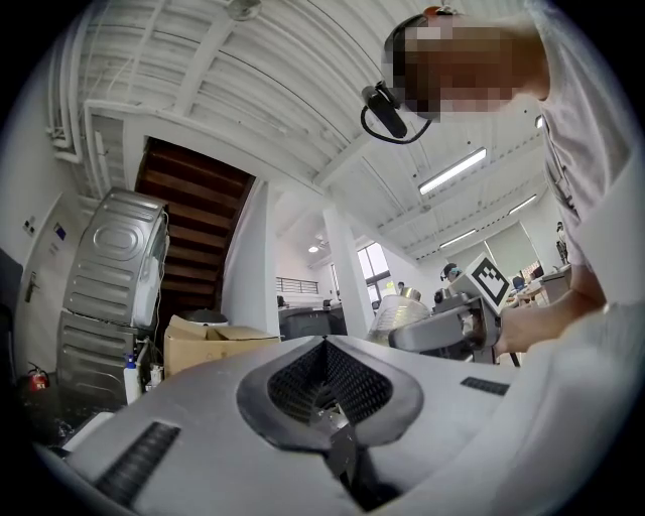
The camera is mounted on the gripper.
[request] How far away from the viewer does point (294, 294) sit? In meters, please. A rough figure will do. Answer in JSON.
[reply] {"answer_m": 4.40}
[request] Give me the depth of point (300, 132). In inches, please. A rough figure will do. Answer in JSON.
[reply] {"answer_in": 54}
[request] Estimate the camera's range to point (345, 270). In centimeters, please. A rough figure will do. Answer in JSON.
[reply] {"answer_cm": 168}
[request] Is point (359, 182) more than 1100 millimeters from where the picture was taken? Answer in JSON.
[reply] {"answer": true}
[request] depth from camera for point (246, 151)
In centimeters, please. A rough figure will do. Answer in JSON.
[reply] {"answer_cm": 122}
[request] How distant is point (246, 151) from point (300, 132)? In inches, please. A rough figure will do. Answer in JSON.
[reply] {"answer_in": 25}
